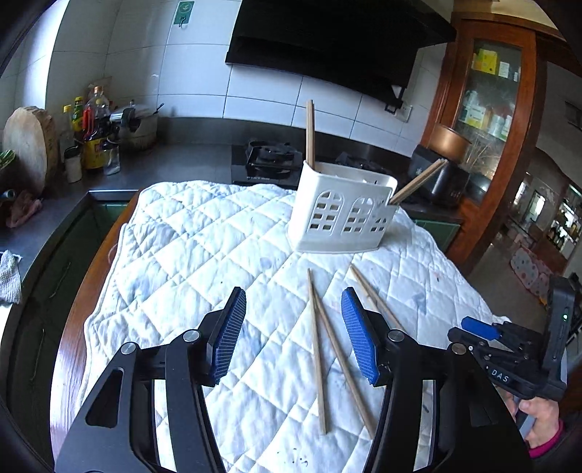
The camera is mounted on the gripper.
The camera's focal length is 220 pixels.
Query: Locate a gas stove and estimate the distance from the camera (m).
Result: (267, 156), 0.760 m
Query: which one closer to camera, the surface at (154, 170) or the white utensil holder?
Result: the white utensil holder
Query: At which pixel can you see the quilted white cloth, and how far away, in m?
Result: (204, 239), 0.357 m
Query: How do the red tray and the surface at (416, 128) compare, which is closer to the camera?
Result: can't see any red tray
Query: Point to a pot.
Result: (136, 123)
